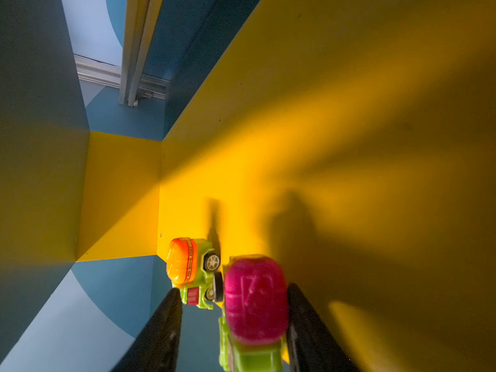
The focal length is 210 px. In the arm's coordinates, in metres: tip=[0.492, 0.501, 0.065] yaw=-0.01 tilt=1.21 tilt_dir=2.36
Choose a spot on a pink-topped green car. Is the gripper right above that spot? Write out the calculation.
Pink-topped green car: at (256, 298)
Going straight down, the gripper lands at: (227, 301)
Offset right in the picture ~ 0.015 m
Offset up in the picture ~ 0.004 m
Picture right, in the arm's axes = (cos(yaw), sin(yaw)) = (cos(-0.01), sin(-0.01)) = (1.000, -0.010)
Picture up, in the arm's axes = (-sin(yaw), cos(yaw)) = (0.010, 1.000)
Move = offset right * picture right + offset up * picture up = 0.015 * (1.000, -0.010) + 0.004 * (0.010, 1.000) = (0.015, 0.004) m
Target = tip + move = (0.492, 0.501) + (0.015, 0.004) = (0.507, 0.505) m
Length of the move = sqrt(0.015**2 + 0.004**2) = 0.016 m
Lined up (within 0.02 m)? 0.016 < 0.02, so yes
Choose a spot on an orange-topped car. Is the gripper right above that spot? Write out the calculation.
Orange-topped car: at (185, 264)
Going straight down, the gripper lands at: (227, 301)
Offset right in the picture ~ -0.066 m
Offset up in the picture ~ 0.008 m
Picture right, in the arm's axes = (cos(yaw), sin(yaw)) = (cos(-0.01), sin(-0.01)) = (1.000, -0.010)
Picture up, in the arm's axes = (-sin(yaw), cos(yaw)) = (0.010, 1.000)
Move = offset right * picture right + offset up * picture up = -0.066 * (1.000, -0.010) + 0.008 * (0.010, 1.000) = (-0.066, 0.009) m
Target = tip + move = (0.492, 0.501) + (-0.066, 0.009) = (0.426, 0.510) m
Length of the move = sqrt((-0.066)**2 + 0.009**2) = 0.067 m
Lined up (within 0.02 m)? 0.067 >= 0.02, so no
